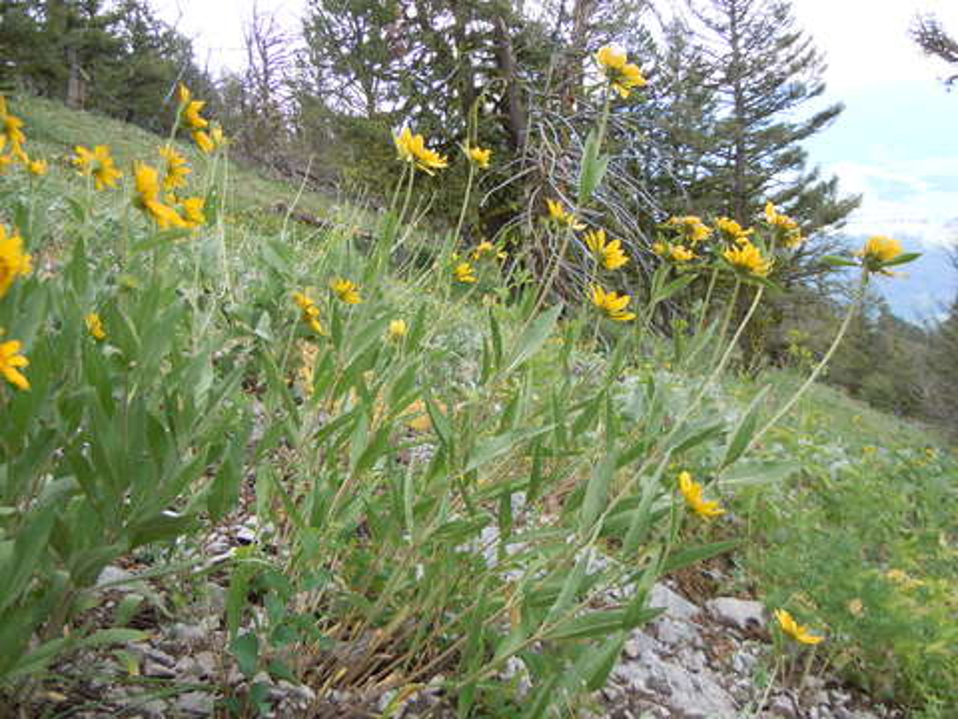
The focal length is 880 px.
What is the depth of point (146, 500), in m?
0.69
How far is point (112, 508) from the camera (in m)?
0.70
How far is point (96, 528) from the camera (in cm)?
70.2
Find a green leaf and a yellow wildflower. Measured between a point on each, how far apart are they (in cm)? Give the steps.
Green leaf: at (501, 446), depth ≈ 81.1 cm
Yellow wildflower: at (152, 198), depth ≈ 80.7 cm
Difference in the image plane ≈ 39.2 cm
Depth difference = 81.1 - 80.7 = 0.4 cm
Total distance = sqrt(difference in the image plane^2 + depth difference^2) = sqrt(39.2^2 + 0.4^2) = 39.2 cm
